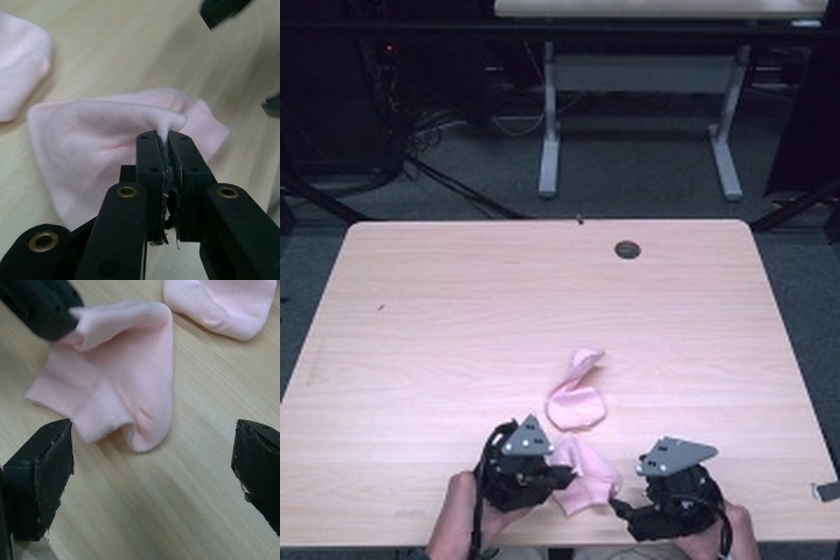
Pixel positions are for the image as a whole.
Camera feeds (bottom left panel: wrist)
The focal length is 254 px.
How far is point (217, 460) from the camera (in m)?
0.141
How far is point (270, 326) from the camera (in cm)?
18.2
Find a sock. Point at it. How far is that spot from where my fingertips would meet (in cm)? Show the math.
Where the fingertips would meet: pixel (151, 439), depth ≈ 11.2 cm
Sock: pixel (122, 378), depth ≈ 15.6 cm
Forward = object depth - fingertip depth = 15.6 - 11.2 = 4.4 cm
Right of the fingertips ≈ -1.4 cm
Down from the fingertips ≈ -3.4 cm
Total distance = sqrt(forward^2 + right^2 + down^2) = sqrt(4.4^2 + (-1.4)^2 + (-3.4)^2) = 5.7 cm
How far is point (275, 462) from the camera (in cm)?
7.6
